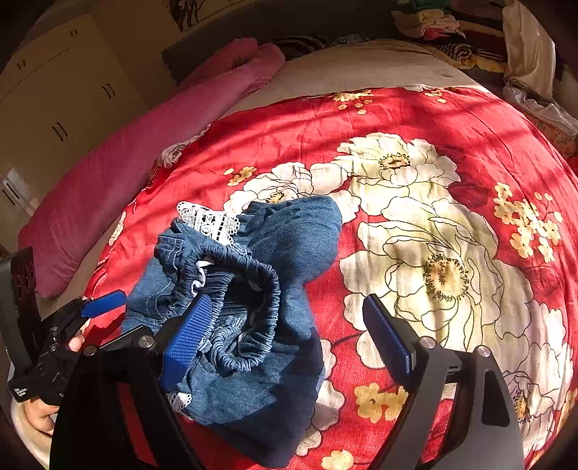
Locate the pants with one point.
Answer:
(260,296)

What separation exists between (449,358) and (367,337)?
0.270 feet

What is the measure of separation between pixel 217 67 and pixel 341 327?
1.325m

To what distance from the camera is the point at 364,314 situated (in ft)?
0.354

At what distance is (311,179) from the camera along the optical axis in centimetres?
25.3

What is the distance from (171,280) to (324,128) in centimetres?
30.6

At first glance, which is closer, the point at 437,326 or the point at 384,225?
the point at 437,326

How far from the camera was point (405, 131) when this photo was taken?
256 mm

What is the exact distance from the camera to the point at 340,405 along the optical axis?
0.112 metres

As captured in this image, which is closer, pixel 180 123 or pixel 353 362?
pixel 353 362

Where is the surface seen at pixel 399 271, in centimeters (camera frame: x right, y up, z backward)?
(8.9, -2.6, -15.8)

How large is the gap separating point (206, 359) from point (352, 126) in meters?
0.347

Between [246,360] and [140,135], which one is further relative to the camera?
[140,135]

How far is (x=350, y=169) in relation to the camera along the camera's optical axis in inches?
9.49

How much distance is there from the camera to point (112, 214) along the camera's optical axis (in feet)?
1.553

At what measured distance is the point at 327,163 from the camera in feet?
0.858

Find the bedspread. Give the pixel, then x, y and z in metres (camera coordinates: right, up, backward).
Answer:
[433, 235], at (0.128, 0.002, -0.162)

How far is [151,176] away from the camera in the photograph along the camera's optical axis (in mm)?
460

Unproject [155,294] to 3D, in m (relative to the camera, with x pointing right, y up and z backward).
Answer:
(-0.117, -0.050, -0.168)
